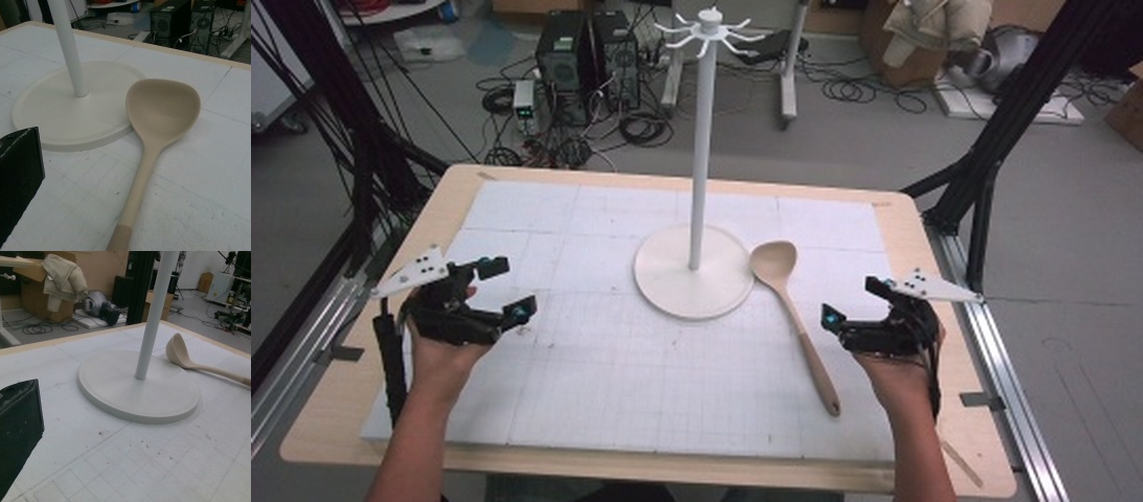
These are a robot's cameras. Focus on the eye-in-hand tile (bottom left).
Question: What's the distance from my viewpoint to the spoon at pixel 209,366? A rough figure will do. Write numbers in words.
Answer: nineteen inches

Question: I'd like the distance from the camera to the point at 229,295. A rough figure will do. Write numbers in words.
Answer: one hundred seventy-one inches

Question: How far into the scene is the point at 107,265, counting from the camera? A rough figure will do. Write numbers in words.
Answer: one hundred seventeen inches

Question: Which is the more distant of the point at 149,450 and the point at 222,429?
Answer: the point at 222,429

